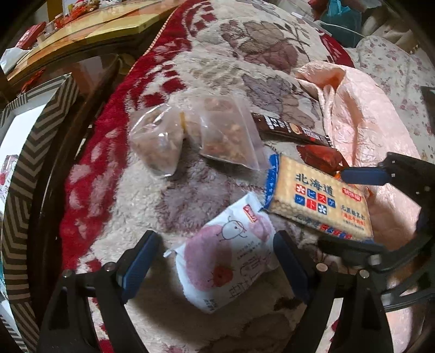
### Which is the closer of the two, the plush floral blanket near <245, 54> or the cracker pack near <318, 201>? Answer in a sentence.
I'd say the cracker pack.

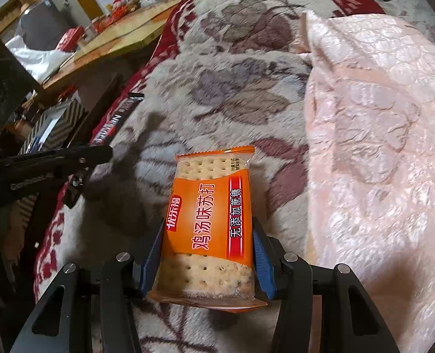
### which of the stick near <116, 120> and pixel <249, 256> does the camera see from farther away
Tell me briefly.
the stick near <116, 120>

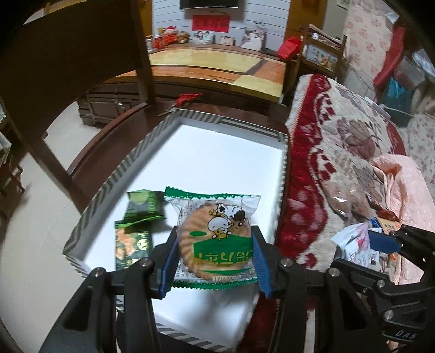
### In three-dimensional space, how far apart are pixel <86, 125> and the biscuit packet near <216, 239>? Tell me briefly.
~157.8 centimeters

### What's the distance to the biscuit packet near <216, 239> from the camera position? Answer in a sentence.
I'd estimate 9.7 centimeters.

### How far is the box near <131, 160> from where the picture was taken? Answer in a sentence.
That's 23.1 centimeters.

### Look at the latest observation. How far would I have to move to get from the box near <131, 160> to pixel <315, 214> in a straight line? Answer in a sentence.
It's about 29.9 centimeters.

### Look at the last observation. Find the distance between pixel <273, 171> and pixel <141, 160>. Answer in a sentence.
My estimate is 22.0 centimeters.

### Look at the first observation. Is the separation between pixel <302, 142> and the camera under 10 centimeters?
Nope

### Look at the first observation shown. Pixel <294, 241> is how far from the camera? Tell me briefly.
Roughly 13.0 centimeters from the viewpoint.

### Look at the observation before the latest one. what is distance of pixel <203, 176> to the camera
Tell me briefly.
About 12.6 centimeters.

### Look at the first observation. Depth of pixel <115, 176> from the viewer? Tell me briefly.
Around 12.0 centimeters.

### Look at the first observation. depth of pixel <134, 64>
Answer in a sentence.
The camera is 20.0 centimeters from pixel <134, 64>.

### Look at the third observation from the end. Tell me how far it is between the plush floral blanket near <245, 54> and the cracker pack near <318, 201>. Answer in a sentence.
The distance is about 30.9 centimeters.

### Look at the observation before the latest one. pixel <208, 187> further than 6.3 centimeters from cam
Yep

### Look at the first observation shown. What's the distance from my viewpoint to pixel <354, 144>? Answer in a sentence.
That's 17.9 centimeters.

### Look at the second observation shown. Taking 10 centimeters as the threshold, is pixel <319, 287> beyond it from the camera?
Nope

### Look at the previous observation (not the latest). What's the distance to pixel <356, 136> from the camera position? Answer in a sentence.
That's 10.5 centimeters.

